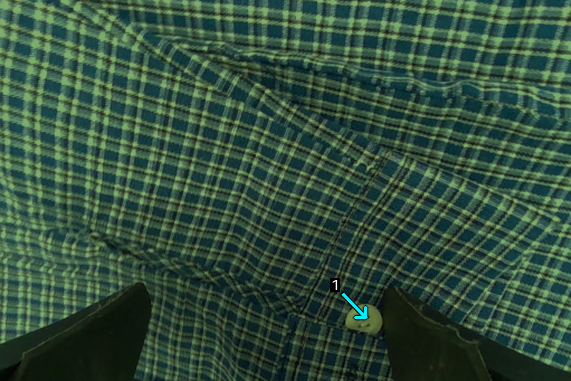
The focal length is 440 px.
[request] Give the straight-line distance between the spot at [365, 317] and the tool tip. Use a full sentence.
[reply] Distance from the claw tips to the spot at [365, 317] is estimated at 1.4in.
